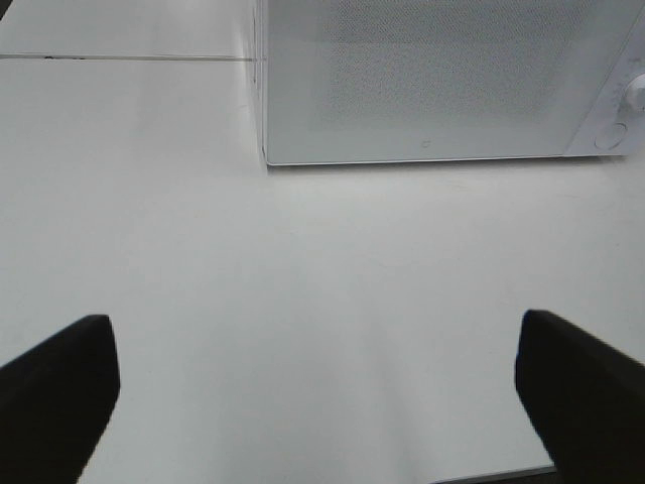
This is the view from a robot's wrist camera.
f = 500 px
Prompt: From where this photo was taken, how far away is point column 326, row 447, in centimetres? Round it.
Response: I'd say 36 centimetres.

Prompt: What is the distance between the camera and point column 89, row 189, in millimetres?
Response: 513 millimetres, roughly.

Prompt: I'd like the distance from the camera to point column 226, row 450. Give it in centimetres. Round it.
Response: Around 35 centimetres.

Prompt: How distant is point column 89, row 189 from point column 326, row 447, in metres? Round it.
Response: Close to 0.35 metres.

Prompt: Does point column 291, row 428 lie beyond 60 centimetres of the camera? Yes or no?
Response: no

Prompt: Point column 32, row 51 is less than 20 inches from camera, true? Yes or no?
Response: no

